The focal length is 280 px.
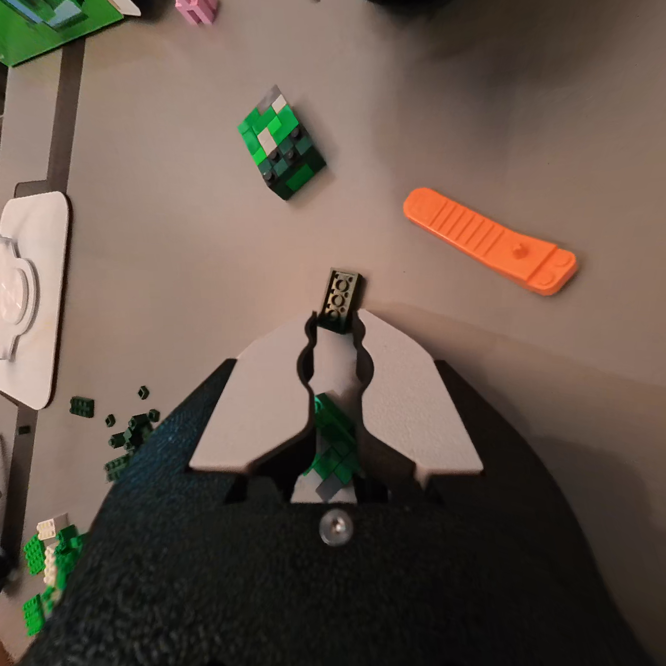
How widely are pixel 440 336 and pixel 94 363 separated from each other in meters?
0.30

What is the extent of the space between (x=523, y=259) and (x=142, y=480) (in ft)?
0.46

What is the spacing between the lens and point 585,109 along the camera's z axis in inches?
4.32

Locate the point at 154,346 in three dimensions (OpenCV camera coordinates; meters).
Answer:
(-0.139, 0.010, 0.219)

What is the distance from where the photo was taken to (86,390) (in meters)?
0.26

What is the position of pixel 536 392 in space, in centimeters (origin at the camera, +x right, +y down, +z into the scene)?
(8.3, 2.4, 11.4)

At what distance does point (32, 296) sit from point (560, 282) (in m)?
0.44

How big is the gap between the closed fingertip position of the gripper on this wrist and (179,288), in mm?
134

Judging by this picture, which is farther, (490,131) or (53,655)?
(490,131)

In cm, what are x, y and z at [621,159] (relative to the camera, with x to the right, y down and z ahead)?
(10.8, -6.5, 10.5)

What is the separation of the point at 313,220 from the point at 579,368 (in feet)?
0.47

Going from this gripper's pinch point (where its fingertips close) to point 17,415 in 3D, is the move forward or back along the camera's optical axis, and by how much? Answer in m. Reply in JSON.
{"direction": "forward", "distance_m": 0.175}

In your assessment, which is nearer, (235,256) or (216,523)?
(216,523)

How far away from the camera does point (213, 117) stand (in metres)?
0.20

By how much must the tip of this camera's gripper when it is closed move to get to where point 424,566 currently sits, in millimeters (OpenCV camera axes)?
(14, 47, -99)

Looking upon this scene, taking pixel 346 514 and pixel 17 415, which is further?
pixel 17 415

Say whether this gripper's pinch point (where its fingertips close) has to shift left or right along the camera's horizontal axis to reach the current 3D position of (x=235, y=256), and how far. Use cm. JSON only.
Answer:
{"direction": "left", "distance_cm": 6.6}

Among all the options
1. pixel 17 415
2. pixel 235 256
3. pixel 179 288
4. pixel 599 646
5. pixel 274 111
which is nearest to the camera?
pixel 599 646

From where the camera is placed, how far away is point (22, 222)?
0.32 metres

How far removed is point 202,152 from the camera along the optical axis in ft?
0.66

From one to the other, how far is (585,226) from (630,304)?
3.3 centimetres

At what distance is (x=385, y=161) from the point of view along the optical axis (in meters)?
0.14

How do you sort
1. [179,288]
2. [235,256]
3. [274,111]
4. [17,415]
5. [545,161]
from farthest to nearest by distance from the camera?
[17,415]
[179,288]
[235,256]
[274,111]
[545,161]

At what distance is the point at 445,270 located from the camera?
130 mm

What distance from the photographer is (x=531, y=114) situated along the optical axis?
117mm

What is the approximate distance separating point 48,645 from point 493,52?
22.0cm

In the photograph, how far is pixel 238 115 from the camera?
188mm
